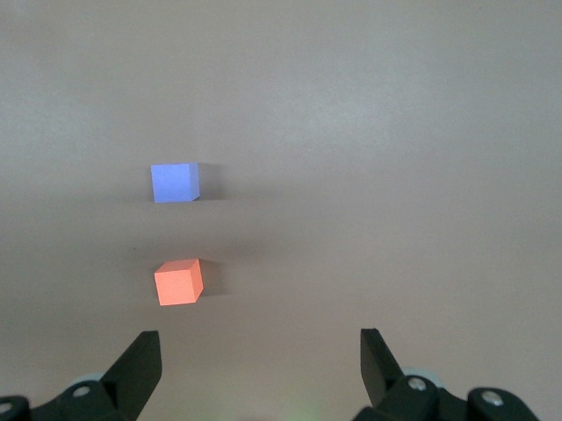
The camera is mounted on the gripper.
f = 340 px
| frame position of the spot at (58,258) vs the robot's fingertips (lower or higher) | Higher. |
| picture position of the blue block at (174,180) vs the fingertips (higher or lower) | Higher. |
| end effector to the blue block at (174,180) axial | 388 mm. |
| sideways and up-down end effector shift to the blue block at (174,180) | 159 mm to the left; 66 mm up. |
